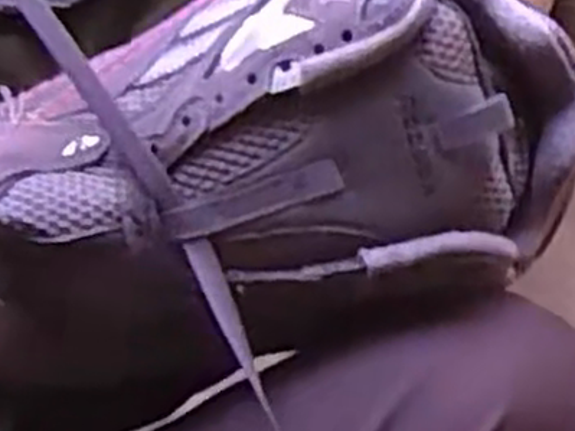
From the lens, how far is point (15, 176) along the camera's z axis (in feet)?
1.15

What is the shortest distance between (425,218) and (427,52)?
5.4 centimetres

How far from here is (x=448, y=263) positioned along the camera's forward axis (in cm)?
34.5

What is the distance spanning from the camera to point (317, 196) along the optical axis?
34.1 cm

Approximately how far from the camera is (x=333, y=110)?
33.9cm

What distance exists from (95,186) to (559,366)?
0.16 meters

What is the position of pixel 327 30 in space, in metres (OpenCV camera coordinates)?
(0.013, -0.059, 0.338)

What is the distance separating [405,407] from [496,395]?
0.03 metres

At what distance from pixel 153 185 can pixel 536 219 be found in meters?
0.14

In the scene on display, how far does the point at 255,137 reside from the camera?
342mm

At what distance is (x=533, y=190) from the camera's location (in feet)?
1.24

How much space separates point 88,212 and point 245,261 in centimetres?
5.4

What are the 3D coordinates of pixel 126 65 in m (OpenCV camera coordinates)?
(-0.057, -0.053, 0.380)

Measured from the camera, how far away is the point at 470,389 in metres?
0.33

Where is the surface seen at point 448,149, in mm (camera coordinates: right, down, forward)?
(53, -22, 342)

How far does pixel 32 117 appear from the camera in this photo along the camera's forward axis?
380 millimetres

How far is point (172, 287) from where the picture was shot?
35.4 cm

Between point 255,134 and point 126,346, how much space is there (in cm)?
9.2
